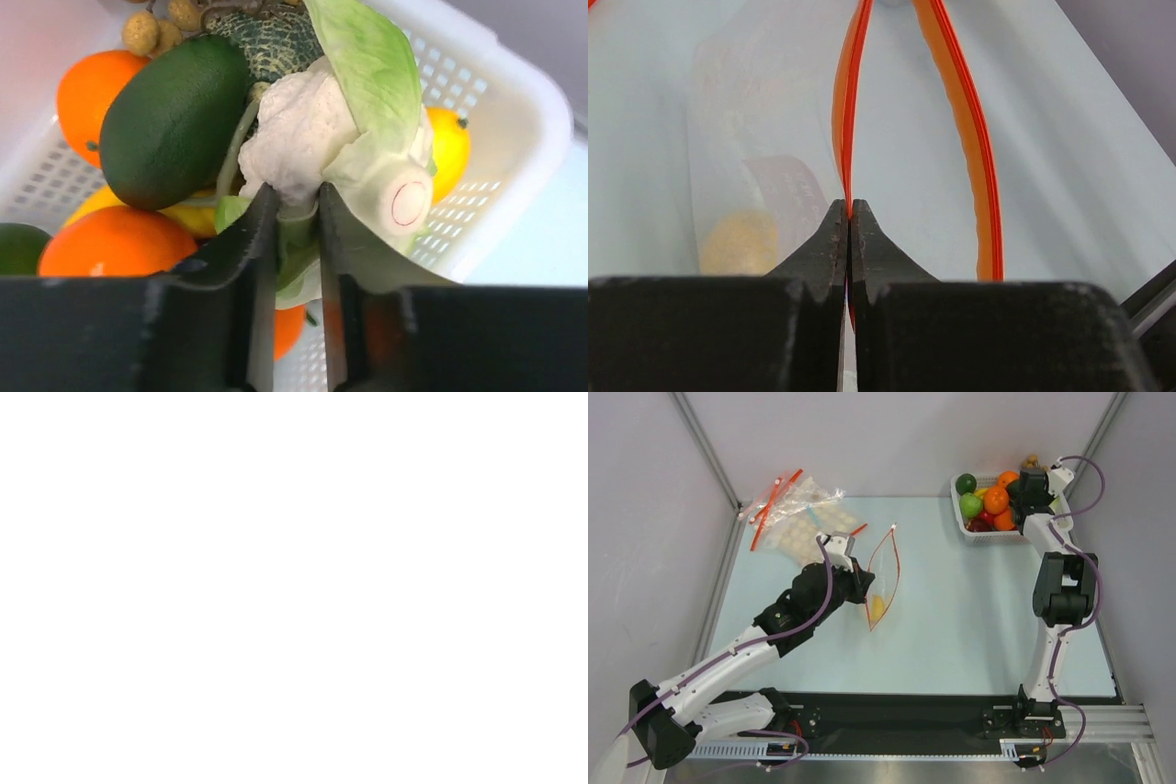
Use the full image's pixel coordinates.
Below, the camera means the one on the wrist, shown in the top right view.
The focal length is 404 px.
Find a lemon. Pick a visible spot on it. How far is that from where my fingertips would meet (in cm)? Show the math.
Where the fingertips would meet: pixel (847, 203), depth ≈ 14.9 cm
Lemon: pixel (737, 241), depth ≈ 37.5 cm
Forward = object depth − fingertip depth = 37.5 − 14.9 = 22.6 cm
Right of the fingertips ≈ -10.6 cm
Down from the fingertips ≈ 6.3 cm
Straight-line distance = √(forward² + right² + down²) = √(22.6² + (-10.6)² + 6.3²) = 25.7 cm
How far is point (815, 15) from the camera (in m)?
0.515
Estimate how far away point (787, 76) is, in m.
0.465
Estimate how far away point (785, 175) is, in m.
0.416
